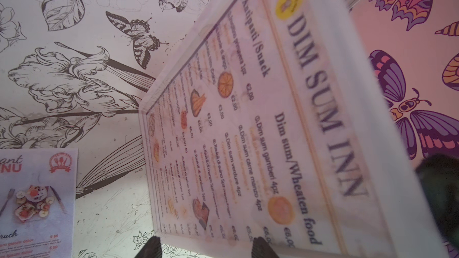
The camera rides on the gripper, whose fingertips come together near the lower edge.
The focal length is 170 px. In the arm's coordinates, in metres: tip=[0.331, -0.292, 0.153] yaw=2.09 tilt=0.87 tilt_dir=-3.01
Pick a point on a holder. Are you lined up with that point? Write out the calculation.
Holder: at (342, 79)
Spot straight below the gripper: (171, 229)
Error right in the image ≈ 0.030 m
Error up in the image ≈ 0.064 m
Image right, in the arm's axes = (cos(yaw), sin(yaw)) = (cos(2.09), sin(2.09)) = (-0.496, 0.868)
Image up, in the arm's axes = (-sin(yaw), cos(yaw)) = (-0.868, -0.496)
Move = error right × image right + error up × image up = 0.030 × (-0.496, 0.868) + 0.064 × (-0.868, -0.496) = (-0.070, -0.006) m
Target = tip + move = (0.331, -0.292) + (-0.070, -0.006) = (0.261, -0.298) m
Length of the move = √((-0.070)² + (-0.006)²) = 0.070 m
Lined up (within 0.02 m)? 0.070 ≥ 0.02, so no
